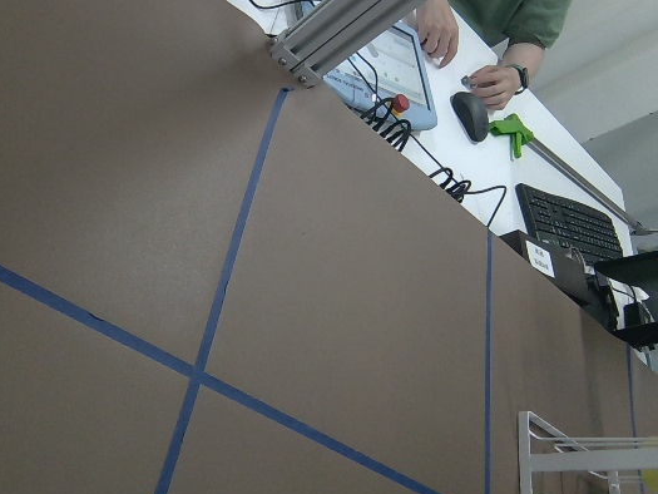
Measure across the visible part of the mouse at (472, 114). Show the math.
Physical size ≈ 10.3 cm
Edge pixels: (460, 92), (486, 137)
Apparent size = sqrt((486 - 460)^2 + (137 - 92)^2) = 52 px
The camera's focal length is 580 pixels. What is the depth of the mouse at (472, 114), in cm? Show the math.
Distance = focal length * physical size / apparent size = 580 * 10.3 / 52 = 114.9 cm
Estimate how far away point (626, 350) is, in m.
1.011
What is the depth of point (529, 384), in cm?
77.7
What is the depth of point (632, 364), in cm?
100.8
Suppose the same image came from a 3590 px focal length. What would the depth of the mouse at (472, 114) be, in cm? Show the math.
Distance = focal length * physical size / apparent size = 3590 * 10.3 / 52 = 711.1 cm
